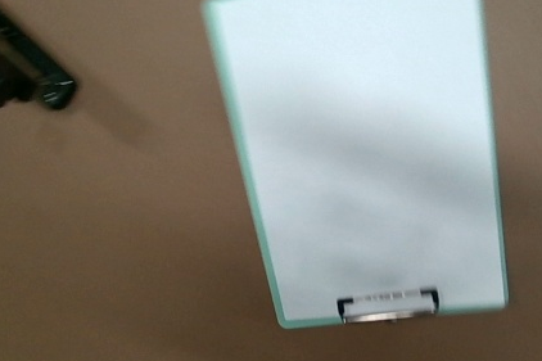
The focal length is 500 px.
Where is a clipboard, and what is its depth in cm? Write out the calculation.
Position in the image: (351, 63)
Opposite edges: (236, 148), (492, 120)
Span in the image = √((492 − 236)² + (148 − 120)²) = 258 px
Physical span ≈ 22.3 cm
Distance from the camera = focal length × physical span / span in the image = 500 × 22.3 / 258 = 43.2 cm
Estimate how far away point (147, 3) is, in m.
0.43
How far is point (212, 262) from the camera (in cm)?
49.3
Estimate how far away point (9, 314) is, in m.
0.55
